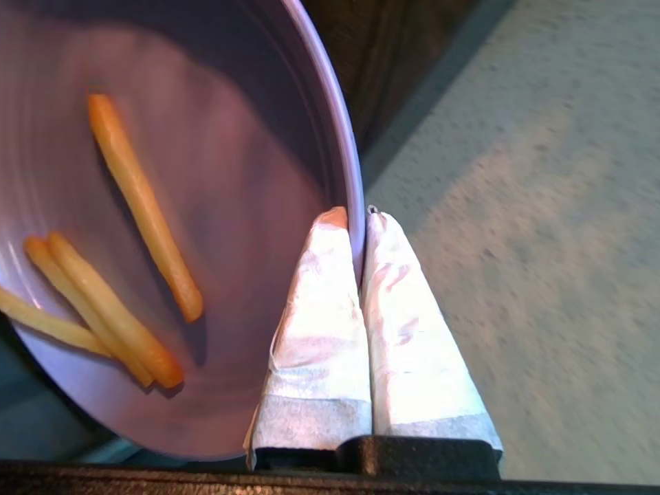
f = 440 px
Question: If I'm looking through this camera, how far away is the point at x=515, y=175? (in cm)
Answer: 19.7 cm, roughly.

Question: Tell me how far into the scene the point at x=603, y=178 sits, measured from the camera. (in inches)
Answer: That's 7.2 in.

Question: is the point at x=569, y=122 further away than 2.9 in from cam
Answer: Yes.

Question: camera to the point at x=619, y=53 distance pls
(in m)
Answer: The point at x=619, y=53 sits about 0.172 m away.

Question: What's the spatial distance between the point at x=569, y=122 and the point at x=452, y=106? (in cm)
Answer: My estimate is 4.9 cm.

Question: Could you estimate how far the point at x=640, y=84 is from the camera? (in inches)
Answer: Looks like 6.7 in.

